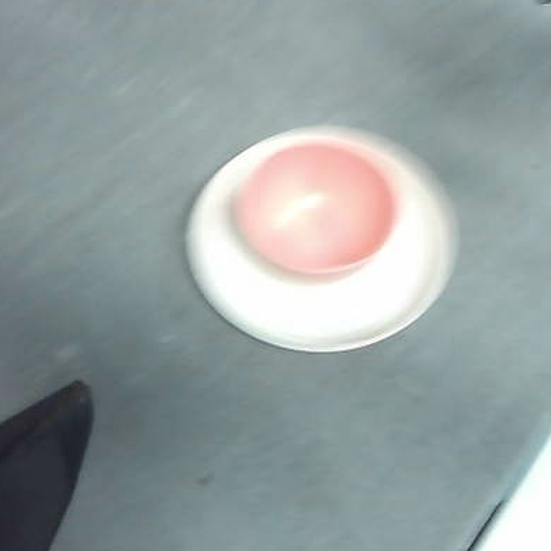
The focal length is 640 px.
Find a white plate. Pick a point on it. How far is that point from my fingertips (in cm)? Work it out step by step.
Where the fingertips would meet: pixel (331, 396), depth ≈ 12.3 cm
White plate: pixel (290, 311), depth ≈ 48.0 cm
Ahead = object depth − fingertip depth = 48.0 − 12.3 = 35.7 cm
Right of the fingertips ≈ -2.9 cm
Down from the fingertips ≈ 2.2 cm
Straight-line distance = √(ahead² + right² + down²) = √(35.7² + (-2.9)² + 2.2²) = 35.9 cm
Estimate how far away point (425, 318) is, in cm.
49.4
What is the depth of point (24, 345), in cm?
45.5
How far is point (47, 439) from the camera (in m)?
0.104
